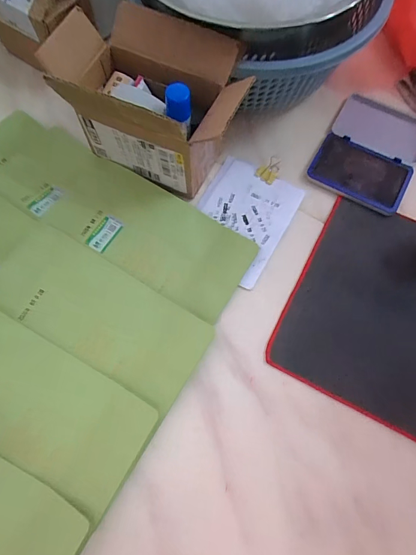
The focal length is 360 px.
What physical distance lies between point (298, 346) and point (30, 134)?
0.439m

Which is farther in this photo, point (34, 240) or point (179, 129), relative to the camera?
point (34, 240)

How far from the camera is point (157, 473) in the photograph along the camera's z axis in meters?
0.362

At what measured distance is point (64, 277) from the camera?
15.59 inches

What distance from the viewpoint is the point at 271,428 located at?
37.9 cm

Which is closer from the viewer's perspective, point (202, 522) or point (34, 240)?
point (202, 522)

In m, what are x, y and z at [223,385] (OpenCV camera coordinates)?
(0.016, 0.115, 0.389)

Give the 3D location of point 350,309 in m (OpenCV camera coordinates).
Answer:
(0.166, 0.037, 0.425)

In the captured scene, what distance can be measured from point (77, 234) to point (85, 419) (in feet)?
0.657

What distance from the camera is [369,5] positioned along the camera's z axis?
0.447m

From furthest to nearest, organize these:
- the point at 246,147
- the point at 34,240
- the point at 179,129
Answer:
1. the point at 246,147
2. the point at 34,240
3. the point at 179,129

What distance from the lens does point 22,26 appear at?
468 mm

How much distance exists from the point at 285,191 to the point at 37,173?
0.315 meters

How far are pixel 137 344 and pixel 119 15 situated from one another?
14.52 inches

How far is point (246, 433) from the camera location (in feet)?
1.238

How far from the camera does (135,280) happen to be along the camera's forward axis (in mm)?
408

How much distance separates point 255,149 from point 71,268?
11.85 inches

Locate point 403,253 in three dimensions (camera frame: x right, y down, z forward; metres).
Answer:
(0.233, -0.028, 0.438)

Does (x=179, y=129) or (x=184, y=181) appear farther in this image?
(x=184, y=181)

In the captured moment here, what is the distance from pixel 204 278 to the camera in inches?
16.91

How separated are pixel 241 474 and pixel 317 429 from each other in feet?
0.295

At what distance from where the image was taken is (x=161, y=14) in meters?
0.380

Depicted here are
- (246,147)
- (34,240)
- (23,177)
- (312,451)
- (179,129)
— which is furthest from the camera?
(246,147)
